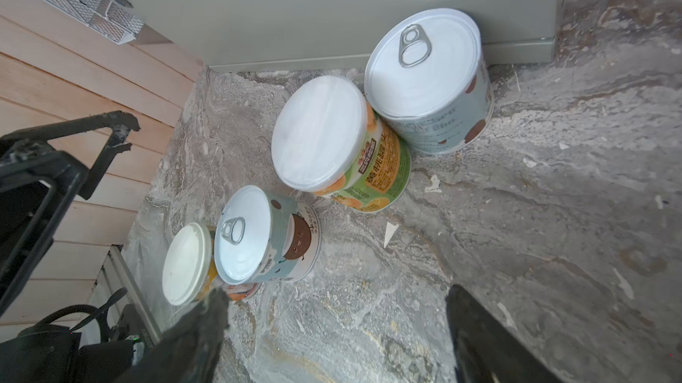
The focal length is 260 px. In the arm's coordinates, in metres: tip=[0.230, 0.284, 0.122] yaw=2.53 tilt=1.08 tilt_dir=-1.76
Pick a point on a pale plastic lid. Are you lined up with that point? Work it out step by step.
Pale plastic lid: at (319, 129)
Where the gripper would land if lowered straight down: (429, 295)
Offset right in the picture ≈ -0.025 m
Offset up in the picture ≈ 0.089 m
Picture right, in the arm's axes = (cos(yaw), sin(yaw)) = (cos(2.53), sin(2.53)) = (-0.819, 0.574)
Picture up, in the arm's axes = (-sin(yaw), cos(yaw)) = (-0.574, -0.819)
Move = offset right * picture right + offset up * picture up = -0.025 * (-0.819, 0.574) + 0.089 * (-0.574, -0.819) = (-0.031, -0.087) m
Goal = tip + move = (0.230, 0.284) + (-0.031, -0.087) = (0.199, 0.197) m
Length of the move = sqrt((-0.031)^2 + (-0.087)^2) = 0.092 m
Lined up (within 0.02 m)? 0.092 >= 0.02, so no
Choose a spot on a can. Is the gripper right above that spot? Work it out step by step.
Can: at (426, 77)
Where the gripper would land if lowered straight down: (429, 295)
Offset right in the picture ≈ 0.039 m
Offset up in the picture ≈ 0.114 m
Picture right, in the arm's axes = (cos(yaw), sin(yaw)) = (cos(2.53), sin(2.53)) = (-0.819, 0.574)
Picture up, in the arm's axes = (-sin(yaw), cos(yaw)) = (-0.574, -0.819)
Move = offset right * picture right + offset up * picture up = 0.039 * (-0.819, 0.574) + 0.114 * (-0.574, -0.819) = (-0.097, -0.071) m
Goal = tip + move = (0.230, 0.284) + (-0.097, -0.071) = (0.133, 0.213) m
Length of the move = sqrt((-0.097)^2 + (-0.071)^2) = 0.120 m
Lined up (within 0.02 m)? 0.120 >= 0.02, so no
